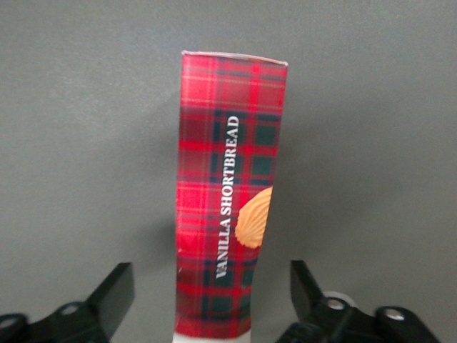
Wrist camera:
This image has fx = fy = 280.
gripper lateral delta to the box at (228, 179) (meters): 0.011 to the right
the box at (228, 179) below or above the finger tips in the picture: above
